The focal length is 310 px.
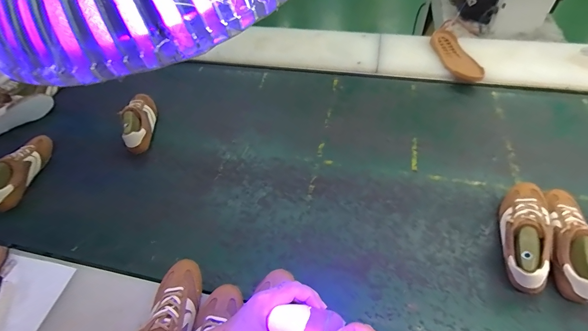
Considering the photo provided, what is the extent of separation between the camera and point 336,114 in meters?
1.052

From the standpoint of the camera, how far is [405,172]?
87.1 centimetres

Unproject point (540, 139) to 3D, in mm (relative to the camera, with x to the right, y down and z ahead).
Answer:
(734, -78, 926)

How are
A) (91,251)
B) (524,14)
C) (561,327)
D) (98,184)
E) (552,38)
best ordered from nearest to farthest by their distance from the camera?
(561,327) → (91,251) → (98,184) → (524,14) → (552,38)

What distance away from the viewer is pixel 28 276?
72.1 centimetres

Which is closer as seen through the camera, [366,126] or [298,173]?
[298,173]

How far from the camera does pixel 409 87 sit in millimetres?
1090

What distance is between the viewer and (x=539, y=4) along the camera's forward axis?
1086 mm

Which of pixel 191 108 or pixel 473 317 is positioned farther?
pixel 191 108

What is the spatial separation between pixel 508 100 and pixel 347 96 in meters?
0.528

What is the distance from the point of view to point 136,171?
3.121ft

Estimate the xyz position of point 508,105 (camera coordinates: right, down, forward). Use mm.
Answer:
(703, -195, 1018)

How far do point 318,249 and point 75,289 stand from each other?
0.527 meters

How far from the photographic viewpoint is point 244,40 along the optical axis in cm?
117.3

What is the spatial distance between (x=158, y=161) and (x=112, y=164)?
0.444 ft

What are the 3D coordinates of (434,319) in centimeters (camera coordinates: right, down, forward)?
(28.2, 30.8, 62.3)

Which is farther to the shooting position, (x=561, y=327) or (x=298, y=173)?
(x=298, y=173)

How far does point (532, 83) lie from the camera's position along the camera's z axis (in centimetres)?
109.7

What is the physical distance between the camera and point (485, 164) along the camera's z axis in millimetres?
872

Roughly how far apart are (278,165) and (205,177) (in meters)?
0.217

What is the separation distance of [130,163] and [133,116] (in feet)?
0.483

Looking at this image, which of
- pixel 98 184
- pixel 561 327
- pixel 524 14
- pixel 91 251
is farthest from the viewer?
pixel 524 14

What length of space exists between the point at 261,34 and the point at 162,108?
1.675 ft
